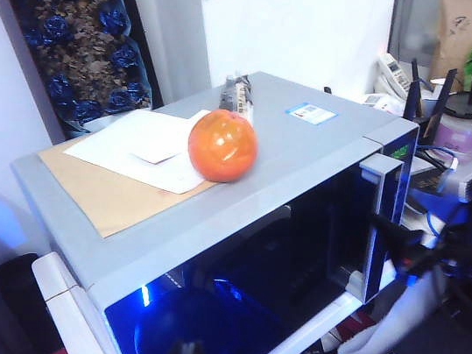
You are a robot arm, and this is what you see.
Question: If the robot picked up the small shiny orange located at (221, 141), which horizontal direction would it need to carry it to reach the white telephone?
A. right
B. left
Answer: A.

Question: With the gripper camera view in mind, would the small shiny orange located at (221, 141) be wider than 10 cm?
A. Yes
B. No
Answer: B.

Question: hey, quick one: if someone slid the small shiny orange located at (221, 141) over to the white telephone, would it be getting closer to the camera or farther from it?
A. closer
B. farther
Answer: B.

Question: To drag the white telephone across to the small shiny orange located at (221, 141), does it go up or down in the image?
A. down
B. up
Answer: A.

